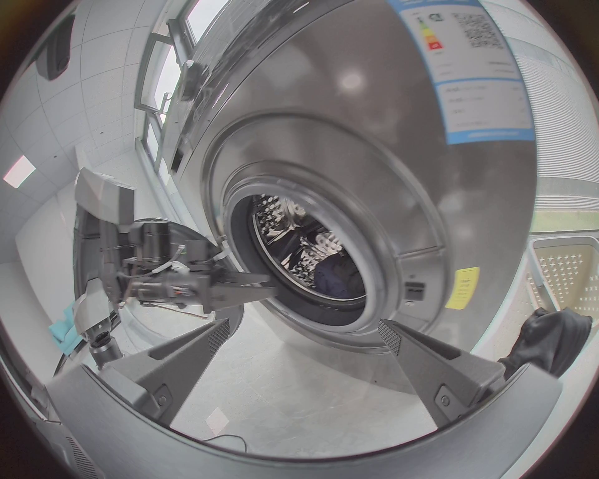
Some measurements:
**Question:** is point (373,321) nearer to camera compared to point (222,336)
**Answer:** Nope

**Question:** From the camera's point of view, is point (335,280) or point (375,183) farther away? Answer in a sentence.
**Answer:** Point (335,280) is deeper.

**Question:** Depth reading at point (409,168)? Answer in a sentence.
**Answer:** Its depth is about 8 cm.

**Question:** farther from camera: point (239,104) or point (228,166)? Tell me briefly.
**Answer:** Point (228,166), by depth.

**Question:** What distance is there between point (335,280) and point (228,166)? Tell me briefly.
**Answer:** Close to 34 cm.

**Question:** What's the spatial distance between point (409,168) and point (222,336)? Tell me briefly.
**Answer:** 16 cm

